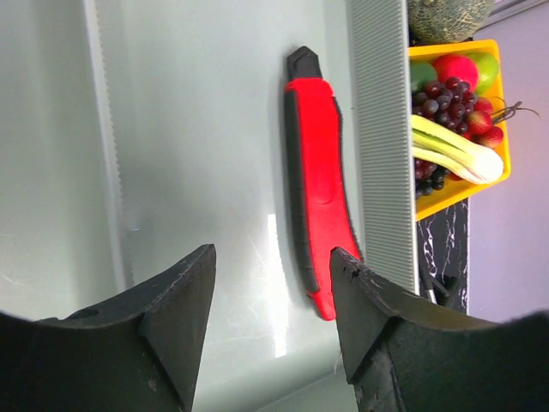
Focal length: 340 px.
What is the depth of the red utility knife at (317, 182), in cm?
20.0
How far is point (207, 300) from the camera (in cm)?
12.9
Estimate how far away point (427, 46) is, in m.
0.491
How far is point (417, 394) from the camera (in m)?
0.064
